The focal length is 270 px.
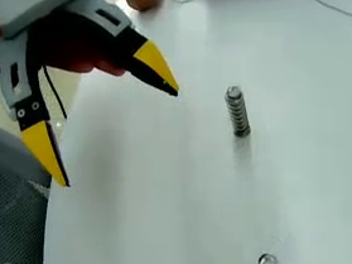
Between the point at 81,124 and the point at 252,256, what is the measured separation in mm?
272

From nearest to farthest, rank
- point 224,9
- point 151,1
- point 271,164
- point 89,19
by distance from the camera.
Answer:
point 89,19 < point 271,164 < point 224,9 < point 151,1

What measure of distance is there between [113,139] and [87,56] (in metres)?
0.11

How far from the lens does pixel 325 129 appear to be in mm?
223

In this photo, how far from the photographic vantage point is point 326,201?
186 mm

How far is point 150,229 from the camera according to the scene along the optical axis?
0.750ft

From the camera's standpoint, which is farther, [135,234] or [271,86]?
[271,86]

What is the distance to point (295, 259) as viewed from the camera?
0.17 meters

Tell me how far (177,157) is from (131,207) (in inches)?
2.60

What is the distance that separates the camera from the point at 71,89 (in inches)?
76.42

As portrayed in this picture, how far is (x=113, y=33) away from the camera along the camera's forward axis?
0.645 feet

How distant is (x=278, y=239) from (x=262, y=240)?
12 millimetres

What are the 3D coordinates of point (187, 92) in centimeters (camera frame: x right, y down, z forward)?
(1.2, -4.5, 30.9)

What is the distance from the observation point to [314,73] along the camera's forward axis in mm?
267

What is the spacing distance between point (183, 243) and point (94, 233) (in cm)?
9.9

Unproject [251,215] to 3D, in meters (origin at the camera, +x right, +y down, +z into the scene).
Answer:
(0.060, 0.068, 0.203)

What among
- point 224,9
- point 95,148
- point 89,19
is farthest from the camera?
point 224,9

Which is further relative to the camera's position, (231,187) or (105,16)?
(231,187)

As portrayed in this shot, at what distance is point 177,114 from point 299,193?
0.16m

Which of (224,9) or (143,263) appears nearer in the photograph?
(143,263)

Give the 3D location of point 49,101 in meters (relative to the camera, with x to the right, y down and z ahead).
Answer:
(-1.017, -0.261, 1.931)

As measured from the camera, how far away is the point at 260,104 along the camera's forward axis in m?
0.27

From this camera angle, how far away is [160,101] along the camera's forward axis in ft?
1.04
